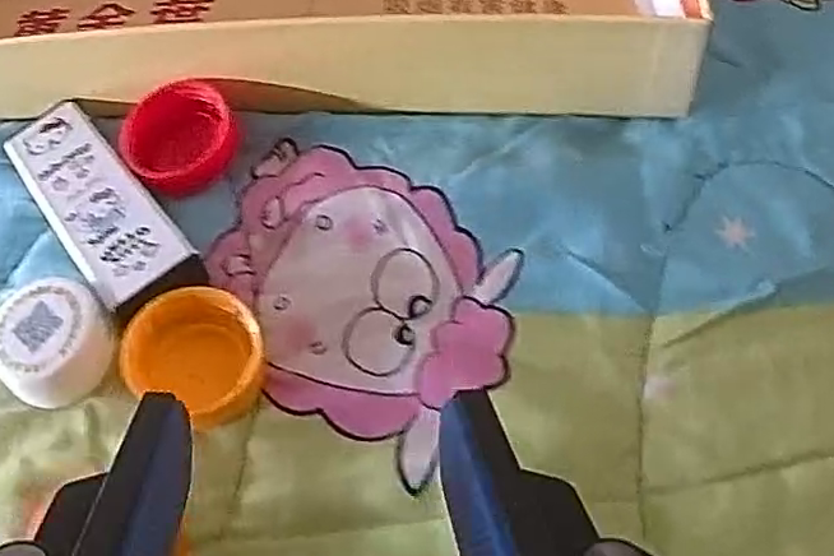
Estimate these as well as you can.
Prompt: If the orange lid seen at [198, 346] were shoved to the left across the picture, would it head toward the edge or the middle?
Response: the edge

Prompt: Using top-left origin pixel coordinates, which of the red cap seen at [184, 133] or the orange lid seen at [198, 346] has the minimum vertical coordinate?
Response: the red cap

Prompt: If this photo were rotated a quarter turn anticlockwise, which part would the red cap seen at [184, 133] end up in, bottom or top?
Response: bottom

